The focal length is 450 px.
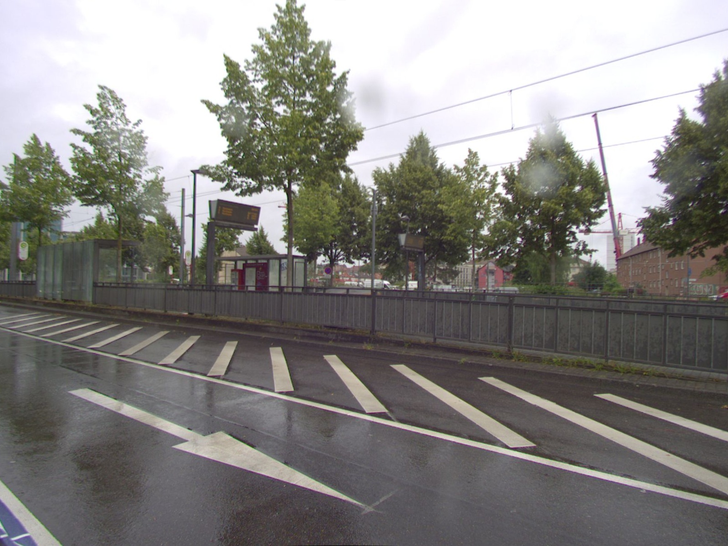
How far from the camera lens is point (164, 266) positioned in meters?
60.2

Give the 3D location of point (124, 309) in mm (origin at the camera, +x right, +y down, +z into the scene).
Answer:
(-8817, 1312, 16353)

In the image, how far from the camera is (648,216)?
27143 millimetres

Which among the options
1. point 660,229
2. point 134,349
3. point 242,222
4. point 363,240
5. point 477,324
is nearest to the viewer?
point 477,324

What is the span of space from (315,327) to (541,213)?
22.9 m

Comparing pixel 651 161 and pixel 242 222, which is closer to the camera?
pixel 242 222

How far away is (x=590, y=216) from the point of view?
28.6 m

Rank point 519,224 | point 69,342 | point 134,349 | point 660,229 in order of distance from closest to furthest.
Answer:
point 134,349 → point 69,342 → point 660,229 → point 519,224

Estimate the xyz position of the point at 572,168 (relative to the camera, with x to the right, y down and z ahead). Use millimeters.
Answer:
(12897, -6307, 28796)

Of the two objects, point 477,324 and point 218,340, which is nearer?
point 477,324

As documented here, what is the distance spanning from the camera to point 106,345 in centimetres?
1033

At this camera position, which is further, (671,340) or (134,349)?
(134,349)

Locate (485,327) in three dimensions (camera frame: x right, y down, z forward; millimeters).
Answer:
(2094, 920, 7966)

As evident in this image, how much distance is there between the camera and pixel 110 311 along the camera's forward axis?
54.9ft

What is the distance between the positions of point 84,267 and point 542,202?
26064 mm

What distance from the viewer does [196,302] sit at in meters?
13.5

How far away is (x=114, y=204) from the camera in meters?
16.4

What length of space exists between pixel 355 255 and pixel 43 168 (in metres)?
22.8

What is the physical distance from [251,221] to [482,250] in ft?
69.6

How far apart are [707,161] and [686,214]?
304 centimetres

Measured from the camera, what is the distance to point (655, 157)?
2679cm

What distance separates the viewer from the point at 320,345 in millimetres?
9430

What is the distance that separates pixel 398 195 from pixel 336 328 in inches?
969
